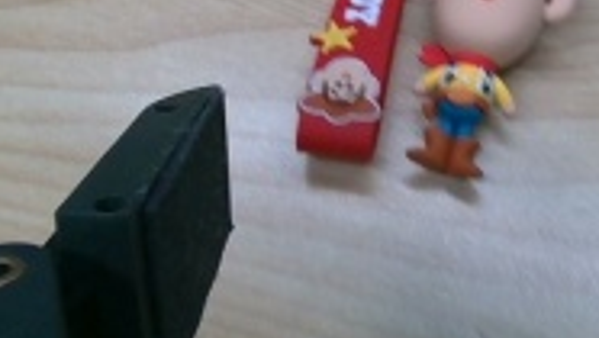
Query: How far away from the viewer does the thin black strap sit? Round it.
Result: I'd need a view that shows the thin black strap, and this one doesn't.
